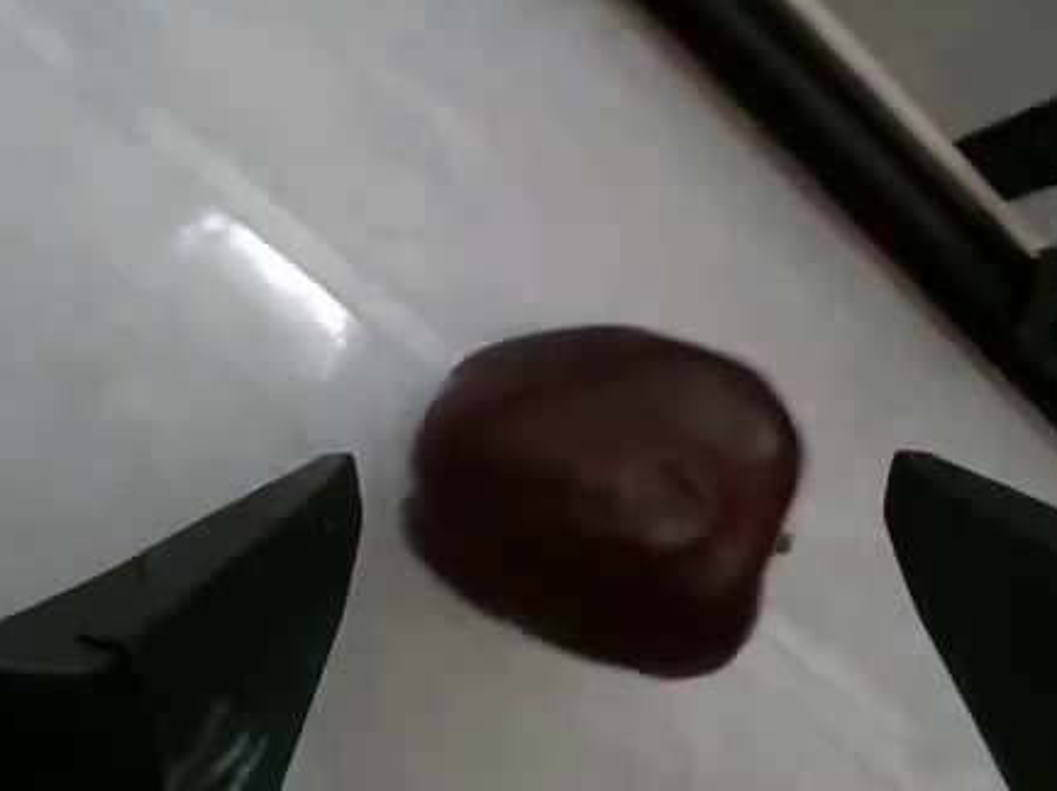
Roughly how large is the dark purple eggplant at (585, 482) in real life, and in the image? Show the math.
Actual size ≈ 7.6 cm
Opposite edges: (421, 428), (775, 546)
Size in pixels = √((775 − 421)² + (546 − 428)²) = 373 px
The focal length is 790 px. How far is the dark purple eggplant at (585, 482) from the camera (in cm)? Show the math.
Distance from the camera = focal length × actual size / size in pixels = 790 × 7.6 / 373 = 16.1 cm
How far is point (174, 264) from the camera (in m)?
0.19
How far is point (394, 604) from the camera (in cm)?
19.4
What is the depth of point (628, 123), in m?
0.23
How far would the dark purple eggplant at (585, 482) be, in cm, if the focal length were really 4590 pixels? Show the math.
Distance from the camera = focal length × actual size / size in pixels = 4590 × 7.6 / 373 = 93.5 cm
